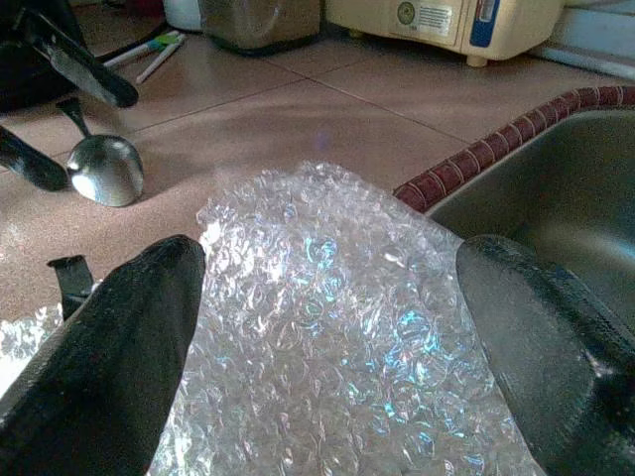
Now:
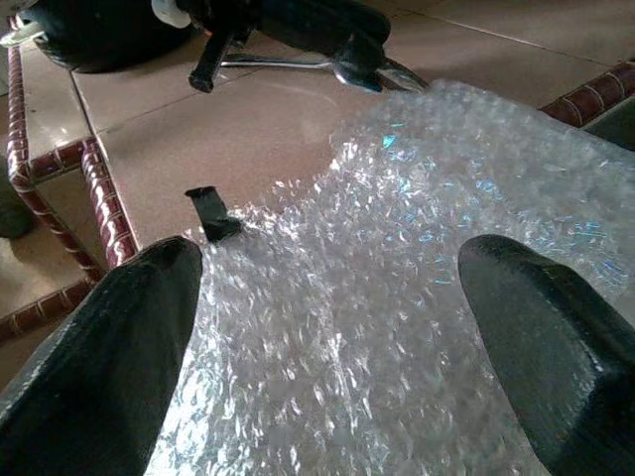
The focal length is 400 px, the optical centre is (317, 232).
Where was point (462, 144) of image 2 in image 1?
[320, 229]
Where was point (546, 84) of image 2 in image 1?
[403, 166]
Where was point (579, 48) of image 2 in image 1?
[429, 136]
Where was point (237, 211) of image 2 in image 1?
hidden
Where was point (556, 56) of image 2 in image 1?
[411, 141]
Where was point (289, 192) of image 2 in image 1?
hidden
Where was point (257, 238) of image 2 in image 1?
hidden
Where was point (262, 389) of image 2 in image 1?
out of view
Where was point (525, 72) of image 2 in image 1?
[386, 154]
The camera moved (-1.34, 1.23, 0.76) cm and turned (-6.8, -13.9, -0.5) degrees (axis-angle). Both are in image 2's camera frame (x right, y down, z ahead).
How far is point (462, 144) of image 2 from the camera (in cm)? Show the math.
Match in image 1: (320, 229)
Lens distortion: small
With the camera's turn undone = (320, 229) rotated by (6.8, 13.9, 0.5) degrees = (420, 181)
Disparity in x = 420 - 462 = -42 px
Pixels from centre = 420 - 317 = 103 px
Depth = (focal length * move right - pixels from centre * move ahead) / disparity = (400 * (-1.34) - 103 * 0.76) / (-42) = (-536 - 78.28) / (-42) = -614.28 / (-42) = 14.6 cm
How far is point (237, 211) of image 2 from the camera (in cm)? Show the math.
Match in image 1: hidden, so can't triangulate
Depth by eye ~ 18.3 cm
